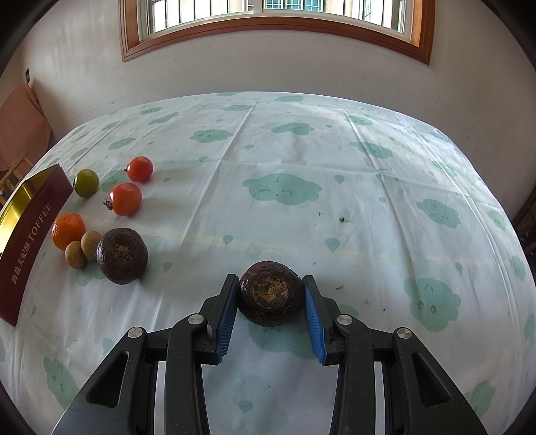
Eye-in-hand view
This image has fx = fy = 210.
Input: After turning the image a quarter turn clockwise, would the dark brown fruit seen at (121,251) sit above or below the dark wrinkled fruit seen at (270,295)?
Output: above
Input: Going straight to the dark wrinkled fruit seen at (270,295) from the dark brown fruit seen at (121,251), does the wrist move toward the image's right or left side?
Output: right
